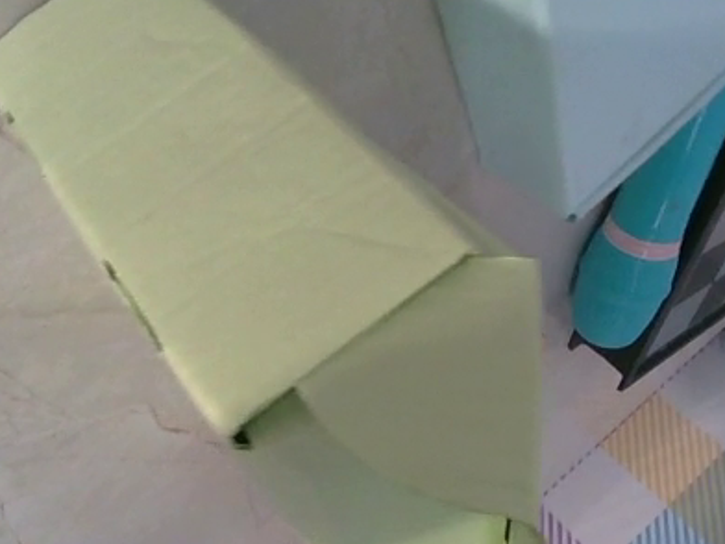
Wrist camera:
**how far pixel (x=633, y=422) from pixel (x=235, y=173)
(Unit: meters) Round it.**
about 0.73 meters

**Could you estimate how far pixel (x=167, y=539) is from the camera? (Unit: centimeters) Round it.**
about 28 centimeters

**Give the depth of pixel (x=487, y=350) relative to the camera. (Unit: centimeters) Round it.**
about 9 centimeters

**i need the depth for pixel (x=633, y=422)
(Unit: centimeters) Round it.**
about 75 centimeters

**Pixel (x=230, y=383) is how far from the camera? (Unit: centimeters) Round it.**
about 9 centimeters

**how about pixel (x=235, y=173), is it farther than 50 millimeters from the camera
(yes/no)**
yes

